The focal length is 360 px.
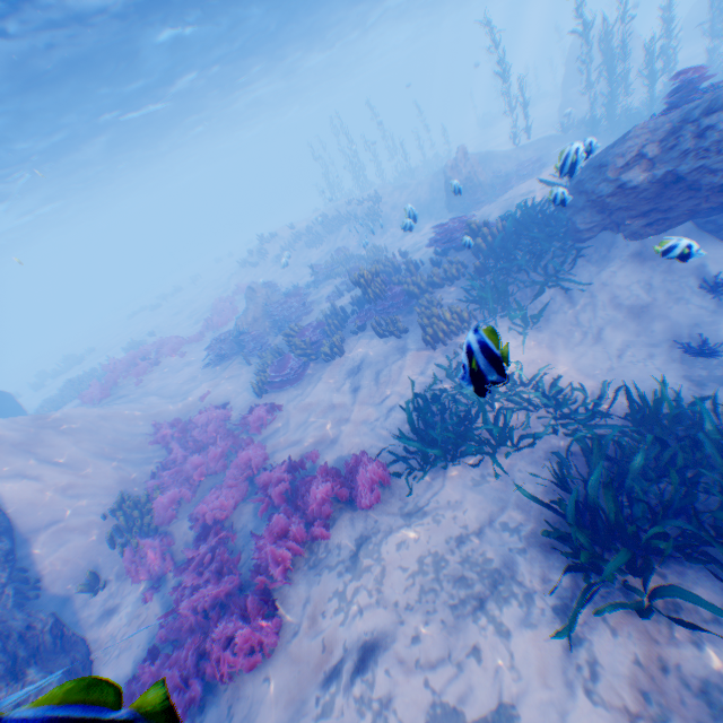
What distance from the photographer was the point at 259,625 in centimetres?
522

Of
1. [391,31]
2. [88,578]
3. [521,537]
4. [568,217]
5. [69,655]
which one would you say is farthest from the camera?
[391,31]

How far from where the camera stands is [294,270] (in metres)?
25.8

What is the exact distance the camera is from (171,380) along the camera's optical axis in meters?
16.8

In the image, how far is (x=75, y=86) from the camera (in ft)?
54.9

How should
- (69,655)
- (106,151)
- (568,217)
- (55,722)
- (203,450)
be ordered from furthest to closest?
(106,151) → (203,450) → (568,217) → (69,655) → (55,722)

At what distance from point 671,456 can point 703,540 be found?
1870 mm

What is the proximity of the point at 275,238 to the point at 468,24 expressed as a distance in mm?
69589

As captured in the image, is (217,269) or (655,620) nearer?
(655,620)

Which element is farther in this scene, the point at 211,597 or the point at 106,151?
the point at 106,151

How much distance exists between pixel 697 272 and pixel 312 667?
10.3m

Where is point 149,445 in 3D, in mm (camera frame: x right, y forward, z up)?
(-6958, 11875, -2765)

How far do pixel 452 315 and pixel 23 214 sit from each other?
43.4m

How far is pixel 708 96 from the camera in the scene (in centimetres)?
622

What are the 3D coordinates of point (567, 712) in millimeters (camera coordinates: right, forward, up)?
(2054, 3602, -3495)

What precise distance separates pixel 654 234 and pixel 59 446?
15628mm

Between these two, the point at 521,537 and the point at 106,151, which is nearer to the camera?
the point at 521,537

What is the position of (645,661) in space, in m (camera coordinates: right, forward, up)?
(2.89, 3.67, -3.05)

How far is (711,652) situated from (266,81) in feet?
140

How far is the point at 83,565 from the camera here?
28.0ft

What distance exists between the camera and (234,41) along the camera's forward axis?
21.0 m

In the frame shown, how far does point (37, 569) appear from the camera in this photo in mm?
8195

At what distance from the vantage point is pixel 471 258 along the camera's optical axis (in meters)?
11.9
